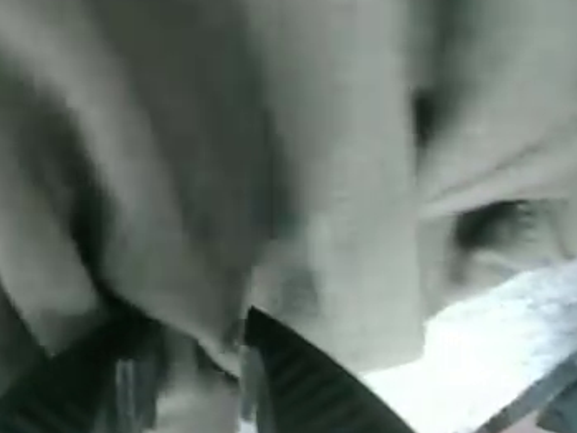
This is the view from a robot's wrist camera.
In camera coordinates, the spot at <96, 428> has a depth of 0.10 meters.
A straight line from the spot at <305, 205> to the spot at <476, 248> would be 0.05 meters long.
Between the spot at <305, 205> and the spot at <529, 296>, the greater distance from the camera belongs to the spot at <529, 296>.
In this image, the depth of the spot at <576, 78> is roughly 0.12 meters.
